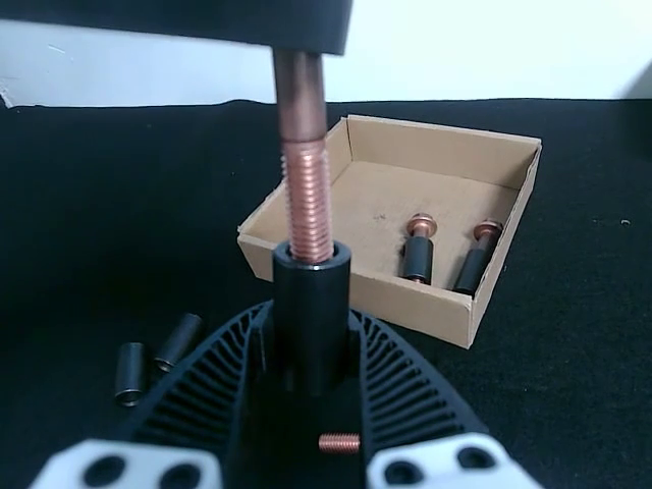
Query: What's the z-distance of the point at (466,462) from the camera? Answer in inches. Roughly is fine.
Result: Approximately 3 in.
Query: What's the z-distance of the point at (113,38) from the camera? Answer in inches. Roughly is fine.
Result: Approximately 21 in.
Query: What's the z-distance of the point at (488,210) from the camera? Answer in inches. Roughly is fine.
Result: Approximately 13 in.
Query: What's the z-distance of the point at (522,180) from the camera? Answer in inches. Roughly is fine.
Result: Approximately 13 in.
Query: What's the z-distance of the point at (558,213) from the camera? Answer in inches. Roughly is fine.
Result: Approximately 13 in.
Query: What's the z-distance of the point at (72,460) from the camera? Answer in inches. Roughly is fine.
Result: Approximately 3 in.
